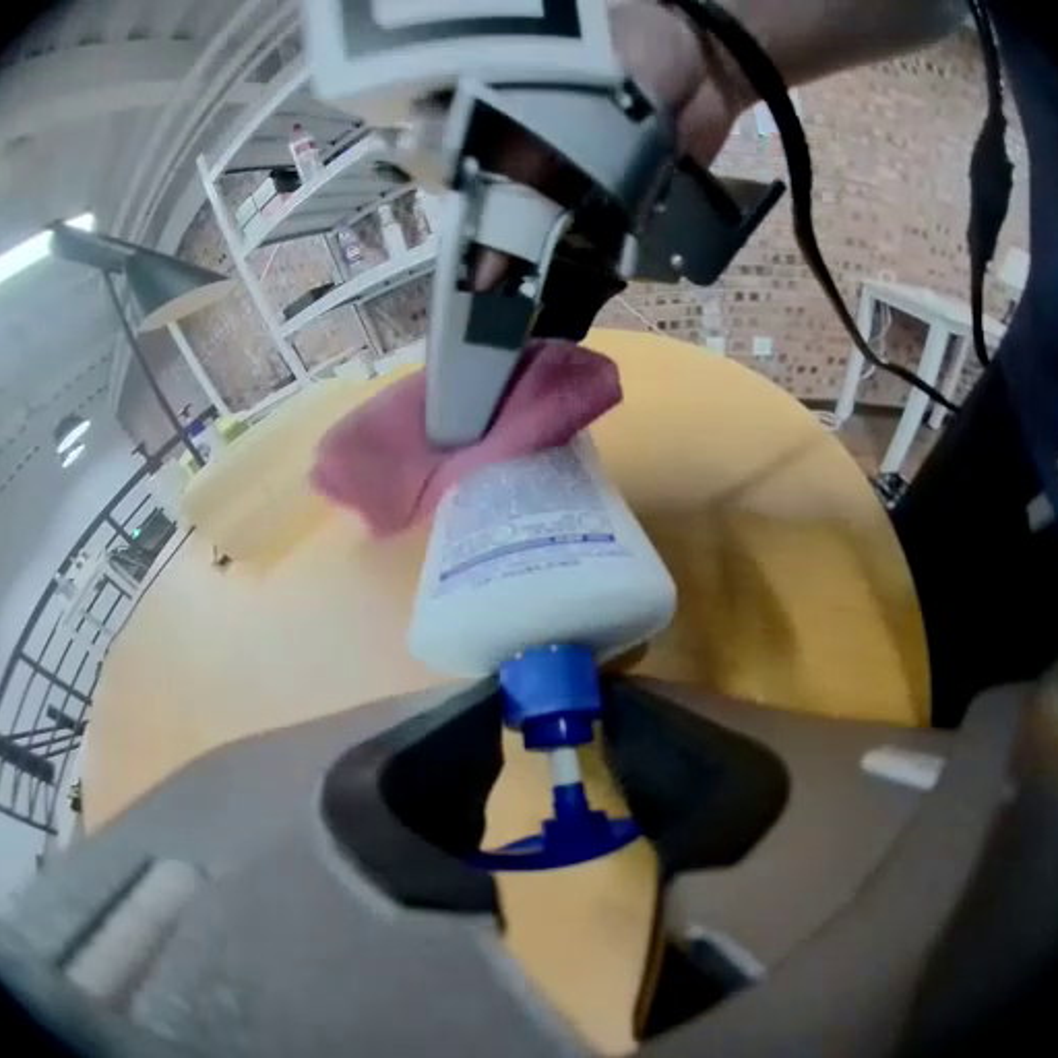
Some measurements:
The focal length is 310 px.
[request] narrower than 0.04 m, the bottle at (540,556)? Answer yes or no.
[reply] no
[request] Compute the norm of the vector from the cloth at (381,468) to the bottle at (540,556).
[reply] ~0.087 m
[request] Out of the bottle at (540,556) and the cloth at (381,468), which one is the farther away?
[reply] Farther: the cloth
